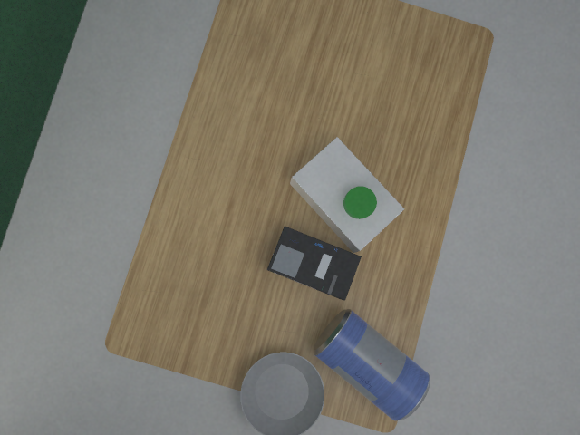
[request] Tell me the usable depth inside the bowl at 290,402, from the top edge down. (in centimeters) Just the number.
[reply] 1.9
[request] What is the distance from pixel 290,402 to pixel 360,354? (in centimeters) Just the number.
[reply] 11.3
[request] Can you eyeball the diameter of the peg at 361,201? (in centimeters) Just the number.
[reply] 3.7
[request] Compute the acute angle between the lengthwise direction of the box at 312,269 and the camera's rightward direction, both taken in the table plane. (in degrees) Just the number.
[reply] 22
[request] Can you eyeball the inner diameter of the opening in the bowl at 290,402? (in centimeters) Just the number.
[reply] 9.4
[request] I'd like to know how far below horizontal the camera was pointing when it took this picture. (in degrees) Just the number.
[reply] 82
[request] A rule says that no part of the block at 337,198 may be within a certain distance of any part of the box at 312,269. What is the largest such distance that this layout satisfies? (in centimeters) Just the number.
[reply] 0.4
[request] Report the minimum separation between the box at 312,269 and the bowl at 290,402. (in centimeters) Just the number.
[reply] 7.8
